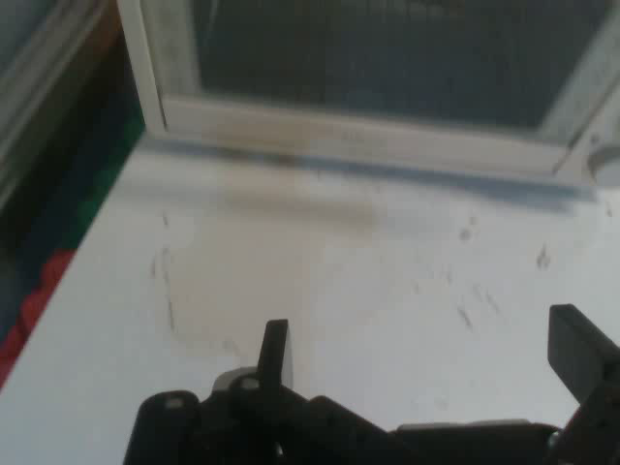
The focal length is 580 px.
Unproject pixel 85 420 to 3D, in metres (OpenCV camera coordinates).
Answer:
(-0.177, 0.149, 0.466)

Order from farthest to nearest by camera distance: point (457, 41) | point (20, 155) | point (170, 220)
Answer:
1. point (20, 155)
2. point (170, 220)
3. point (457, 41)

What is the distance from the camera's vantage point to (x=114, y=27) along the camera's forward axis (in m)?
0.80

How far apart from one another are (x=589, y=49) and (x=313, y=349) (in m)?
0.33

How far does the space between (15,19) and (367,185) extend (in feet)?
1.46

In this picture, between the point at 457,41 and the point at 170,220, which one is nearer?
the point at 457,41

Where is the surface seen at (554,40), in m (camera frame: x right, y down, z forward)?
(0.194, -0.153, 0.472)

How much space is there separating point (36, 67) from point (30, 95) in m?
0.04

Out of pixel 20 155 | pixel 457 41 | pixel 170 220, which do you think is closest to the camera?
pixel 457 41

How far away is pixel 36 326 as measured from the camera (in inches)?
19.82

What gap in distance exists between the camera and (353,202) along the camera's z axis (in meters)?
0.60

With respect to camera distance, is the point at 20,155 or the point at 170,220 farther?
the point at 20,155

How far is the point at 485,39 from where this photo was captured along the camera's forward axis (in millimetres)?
486

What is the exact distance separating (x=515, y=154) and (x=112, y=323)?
1.334 ft

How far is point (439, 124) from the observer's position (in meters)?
0.56

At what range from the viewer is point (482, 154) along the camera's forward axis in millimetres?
578

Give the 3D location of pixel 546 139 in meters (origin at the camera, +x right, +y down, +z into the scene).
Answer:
(0.222, -0.087, 0.557)

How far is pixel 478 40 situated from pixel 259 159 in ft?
0.82

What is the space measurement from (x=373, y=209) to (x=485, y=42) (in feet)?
0.64

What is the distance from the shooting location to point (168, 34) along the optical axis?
48.0 cm

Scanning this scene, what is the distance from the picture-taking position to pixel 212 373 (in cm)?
49.4

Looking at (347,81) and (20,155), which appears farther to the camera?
(20,155)

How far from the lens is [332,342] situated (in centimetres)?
52.0
